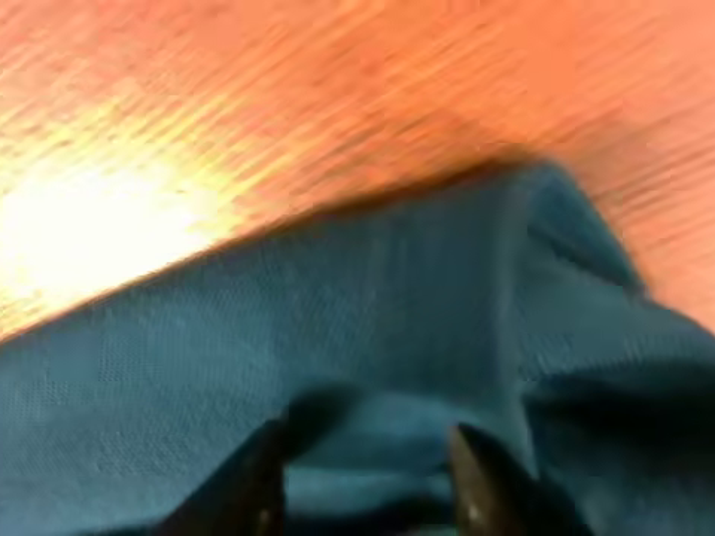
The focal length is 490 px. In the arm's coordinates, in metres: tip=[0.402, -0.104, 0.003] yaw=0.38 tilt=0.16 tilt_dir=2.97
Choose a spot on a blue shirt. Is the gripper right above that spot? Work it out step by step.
Blue shirt: pixel (399, 298)
Where the gripper would land: (382, 429)
Gap right in the image ≈ 0.003 m
Gap up in the image ≈ 0.029 m
Image right, in the arm's axes = (cos(yaw), sin(yaw)) = (cos(0.38), sin(0.38)) = (0.929, 0.371)
Image up, in the arm's axes = (-sin(yaw), cos(yaw)) = (-0.371, 0.929)
Move = gap right × image right + gap up × image up = 0.003 × (0.929, 0.371) + 0.029 × (-0.371, 0.929) = (-0.008, 0.028) m
Target = tip + move = (0.402, -0.104) + (-0.008, 0.028) = (0.394, -0.076) m
Distance to move = √((-0.008)² + 0.028²) = 0.029 m
Lined up (within 0.02 m)? 0.029 ≥ 0.02, so no
